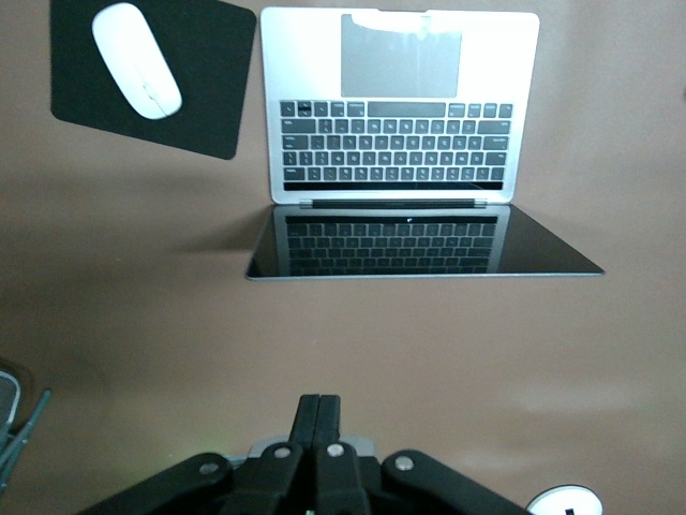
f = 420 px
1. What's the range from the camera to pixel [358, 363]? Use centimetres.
60.5cm
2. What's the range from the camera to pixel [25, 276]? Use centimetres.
52.8cm
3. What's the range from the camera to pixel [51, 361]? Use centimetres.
57.3cm
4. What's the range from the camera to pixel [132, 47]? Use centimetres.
42.4cm
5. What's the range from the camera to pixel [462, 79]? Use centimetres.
47.1cm
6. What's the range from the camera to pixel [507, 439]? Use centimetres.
67.6cm
